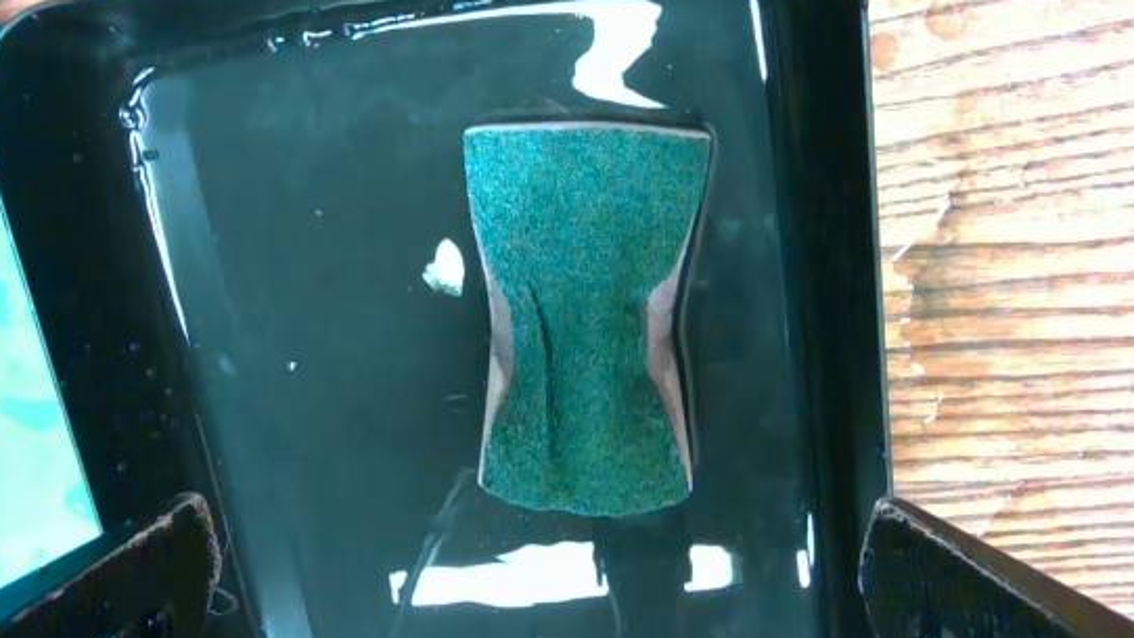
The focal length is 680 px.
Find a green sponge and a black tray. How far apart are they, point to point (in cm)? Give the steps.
Green sponge: pixel (586, 187), depth ≈ 14.9 cm
Black tray: pixel (229, 111), depth ≈ 18.2 cm
Offset in the image plane ≈ 9.7 cm
Depth offset = 18.2 − 14.9 = 3.3 cm
Straight-line distance = √(offset in the image plane² + depth offset²) = √(9.7² + 3.3²) = 10.2 cm
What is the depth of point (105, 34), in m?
0.162
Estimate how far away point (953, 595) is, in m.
0.076
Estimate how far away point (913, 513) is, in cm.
8.5
